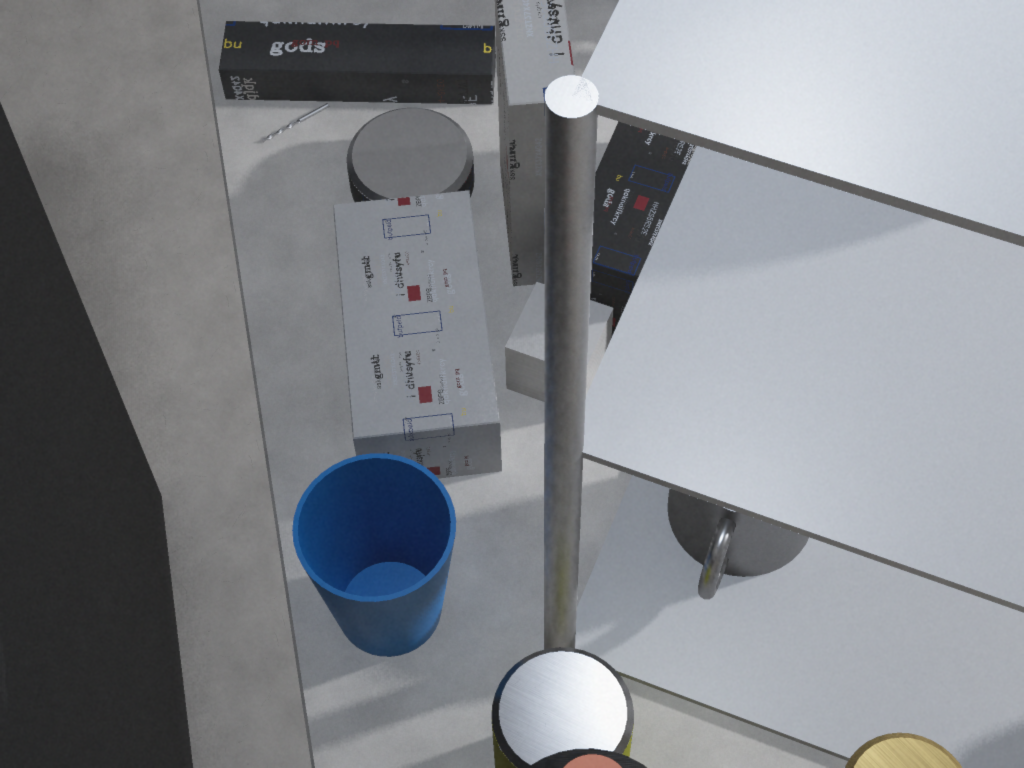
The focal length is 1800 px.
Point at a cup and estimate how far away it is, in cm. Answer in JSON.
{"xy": [378, 549], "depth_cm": 107.8}
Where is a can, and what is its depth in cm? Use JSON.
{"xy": [409, 156], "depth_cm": 120.5}
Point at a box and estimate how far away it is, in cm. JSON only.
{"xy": [417, 333], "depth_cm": 110.1}
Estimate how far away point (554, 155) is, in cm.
63.6
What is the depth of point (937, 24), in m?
0.63
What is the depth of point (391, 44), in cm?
125.5
